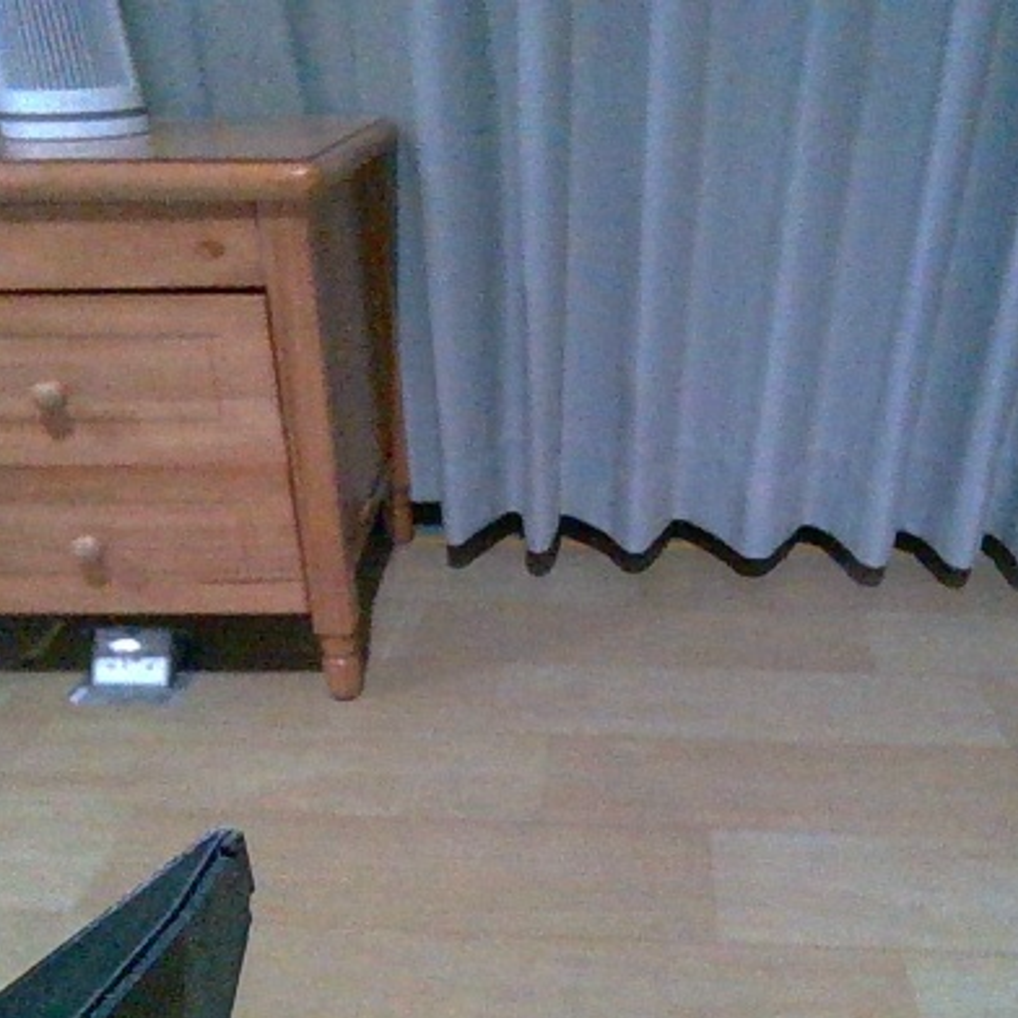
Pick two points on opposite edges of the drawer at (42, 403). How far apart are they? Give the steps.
Physical size ~ 14.3 cm
Endpoints: (42, 298), (43, 466)
Size in the image = sqrt((43 - 42)**2 + (466 - 298)**2) = 168 px
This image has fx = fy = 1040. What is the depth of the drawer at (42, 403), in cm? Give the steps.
Depth = focal length * physical size / size in the image = 1040 * 14.3 / 168 = 88.5 cm
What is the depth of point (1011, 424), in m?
1.202
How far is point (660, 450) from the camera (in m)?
1.240
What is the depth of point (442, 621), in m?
1.192
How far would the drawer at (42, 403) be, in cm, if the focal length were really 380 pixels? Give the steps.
Depth = focal length * physical size / size in the image = 380 * 14.3 / 168 = 32.3 cm
